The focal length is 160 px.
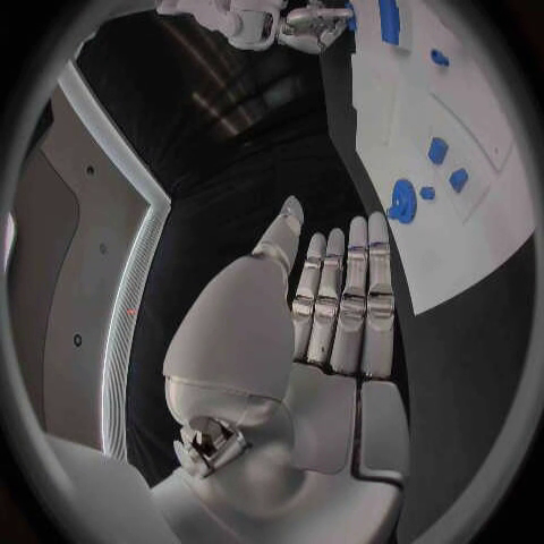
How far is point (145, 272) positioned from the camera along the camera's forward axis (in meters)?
1.274

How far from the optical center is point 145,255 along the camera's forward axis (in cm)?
127.0

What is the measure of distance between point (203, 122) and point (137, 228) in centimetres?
103.9

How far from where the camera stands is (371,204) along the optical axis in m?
0.359

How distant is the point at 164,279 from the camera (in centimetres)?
112.3

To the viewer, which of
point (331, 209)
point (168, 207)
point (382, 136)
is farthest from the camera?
point (168, 207)

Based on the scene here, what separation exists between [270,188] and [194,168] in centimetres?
90.9

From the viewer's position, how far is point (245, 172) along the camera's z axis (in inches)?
41.94

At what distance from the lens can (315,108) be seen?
2.663ft

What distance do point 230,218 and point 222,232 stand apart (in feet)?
0.311

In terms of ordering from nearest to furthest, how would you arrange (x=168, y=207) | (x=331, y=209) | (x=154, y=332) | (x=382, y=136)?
(x=382, y=136) → (x=331, y=209) → (x=154, y=332) → (x=168, y=207)

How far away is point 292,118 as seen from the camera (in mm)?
899

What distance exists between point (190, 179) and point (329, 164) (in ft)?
4.341

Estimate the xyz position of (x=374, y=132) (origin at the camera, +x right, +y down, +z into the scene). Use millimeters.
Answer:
(227, -255, 242)

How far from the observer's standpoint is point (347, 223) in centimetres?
65.3

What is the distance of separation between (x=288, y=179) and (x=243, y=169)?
43.7 centimetres

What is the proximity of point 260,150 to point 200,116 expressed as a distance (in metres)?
0.550

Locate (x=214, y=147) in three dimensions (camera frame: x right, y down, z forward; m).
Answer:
(-0.500, -0.877, 1.104)

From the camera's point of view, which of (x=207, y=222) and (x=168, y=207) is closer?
(x=207, y=222)

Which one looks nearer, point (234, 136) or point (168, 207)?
point (234, 136)

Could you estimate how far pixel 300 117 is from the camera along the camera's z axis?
0.881 m

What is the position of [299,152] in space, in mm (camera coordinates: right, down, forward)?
(183, -666, 913)
